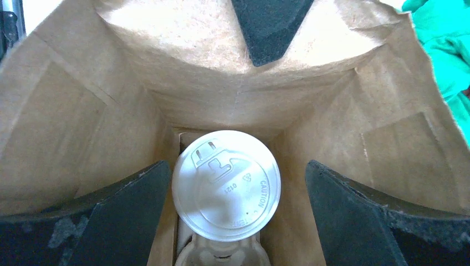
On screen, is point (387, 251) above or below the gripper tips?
Below.
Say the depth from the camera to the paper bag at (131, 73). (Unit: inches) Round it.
Roughly 5 inches.
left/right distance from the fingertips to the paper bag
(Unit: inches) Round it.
Left by 2 inches.
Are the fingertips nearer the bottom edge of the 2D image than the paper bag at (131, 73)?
Yes.
